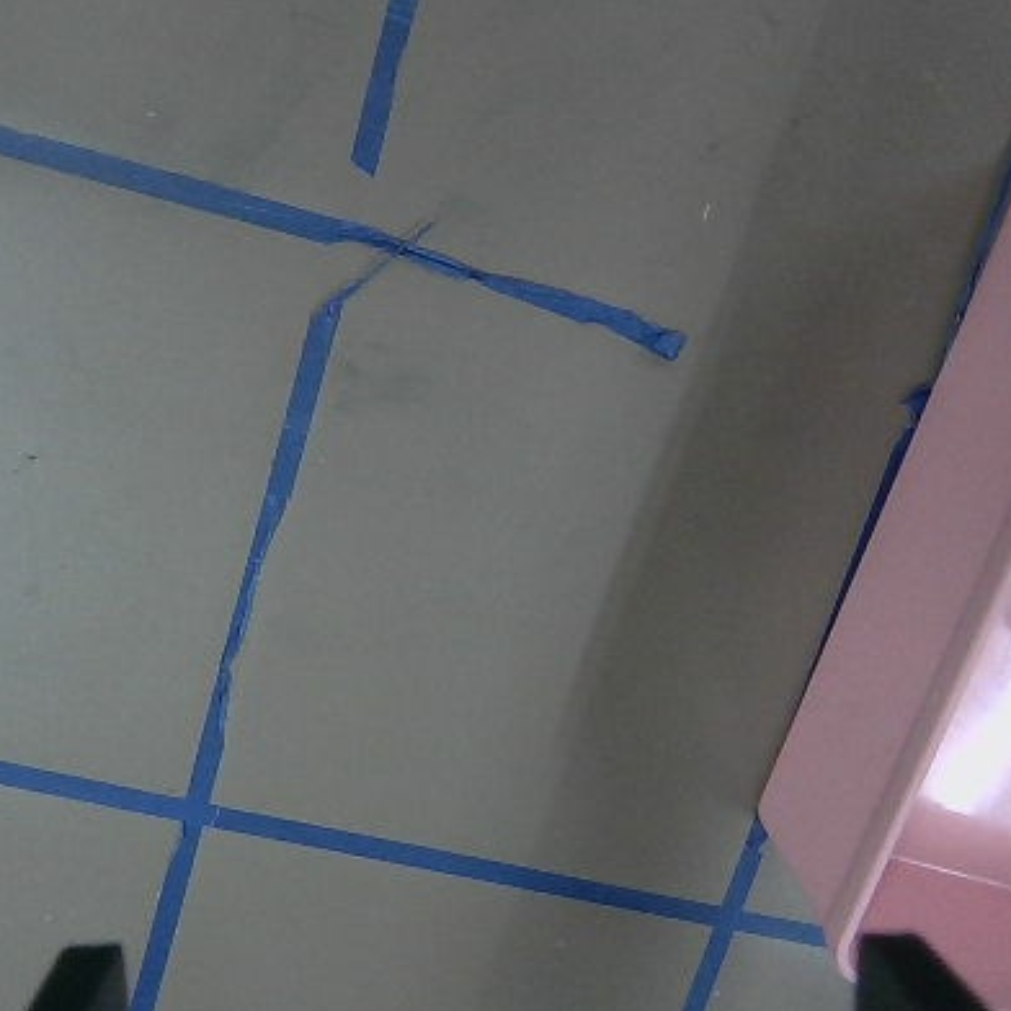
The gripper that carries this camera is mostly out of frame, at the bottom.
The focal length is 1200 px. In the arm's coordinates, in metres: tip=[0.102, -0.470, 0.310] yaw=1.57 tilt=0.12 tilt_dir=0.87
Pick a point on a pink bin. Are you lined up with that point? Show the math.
Pink bin: pixel (1004, 803)
Going straight down, the gripper lands at: (351, 530)
Error right in the image ≈ 0.279 m
Error up in the image ≈ -0.131 m
Image right, in the arm's axes = (cos(yaw), sin(yaw)) = (cos(1.57), sin(1.57)) = (0.001, 1.000)
Image up, in the arm's axes = (-sin(yaw), cos(yaw)) = (-1.000, 0.001)
Move = error right × image right + error up × image up = 0.279 × (0.001, 1.000) + (-0.131) × (-1.000, 0.001) = (0.131, 0.279) m
Target = tip + move = (0.102, -0.470) + (0.131, 0.279) = (0.233, -0.191) m
Distance to move = √(0.131² + 0.279²) = 0.308 m
Lined up (within 0.02 m)? 0.308 ≥ 0.02, so no
